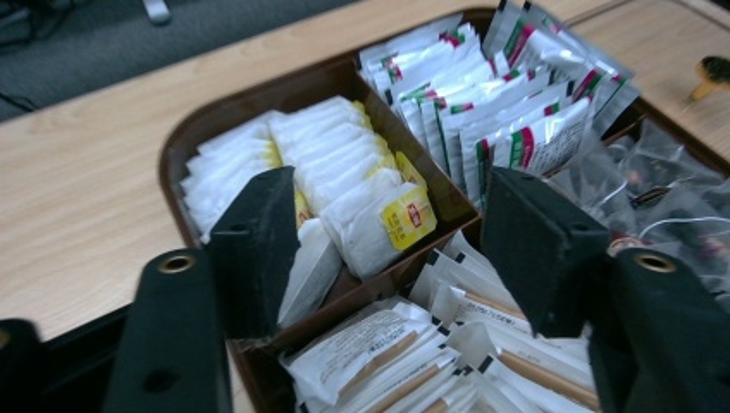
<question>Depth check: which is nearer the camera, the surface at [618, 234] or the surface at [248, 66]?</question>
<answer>surface at [618, 234]</answer>
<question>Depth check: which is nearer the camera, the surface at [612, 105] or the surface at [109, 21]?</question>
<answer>surface at [612, 105]</answer>
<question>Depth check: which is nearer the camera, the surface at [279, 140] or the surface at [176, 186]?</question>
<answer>surface at [176, 186]</answer>
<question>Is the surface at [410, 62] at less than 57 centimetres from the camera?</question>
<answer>yes</answer>
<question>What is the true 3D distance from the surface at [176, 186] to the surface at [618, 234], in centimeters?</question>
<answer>21.7</answer>
